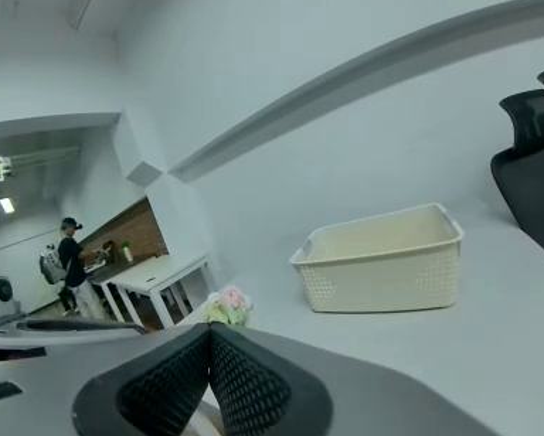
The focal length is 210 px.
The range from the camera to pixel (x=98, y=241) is 3194 mm.
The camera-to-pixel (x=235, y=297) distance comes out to 592 mm.
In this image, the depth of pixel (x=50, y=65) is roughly 882 mm.
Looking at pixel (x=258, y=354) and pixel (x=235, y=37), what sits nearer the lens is pixel (x=258, y=354).
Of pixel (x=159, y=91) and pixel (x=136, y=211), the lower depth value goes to pixel (x=159, y=91).
